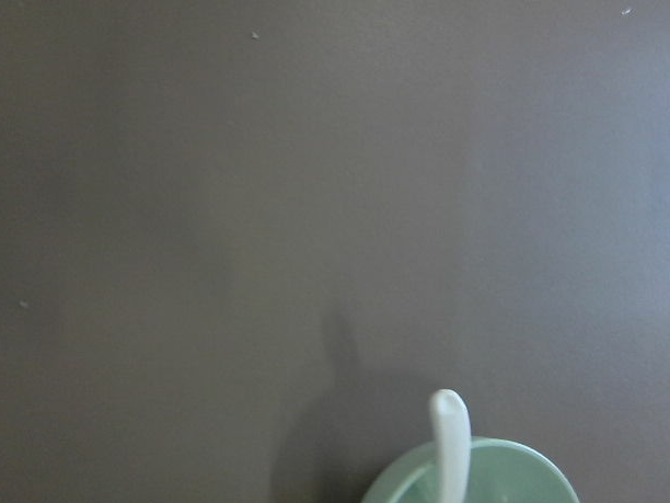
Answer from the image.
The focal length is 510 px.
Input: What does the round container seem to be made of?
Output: Smooth plastic or ceramic, hard to tell
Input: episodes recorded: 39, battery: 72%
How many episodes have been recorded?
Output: 39 episodes
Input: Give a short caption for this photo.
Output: Green bowl and white spoon on grey surface
Input: What's the depth to the spot at pixel <552, 98>?
Output: 0.336m
Input: Distance of the bowl @ <524, 490> from the lens?
Output: 0.281m
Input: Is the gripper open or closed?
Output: Can't tell, no gripper in view
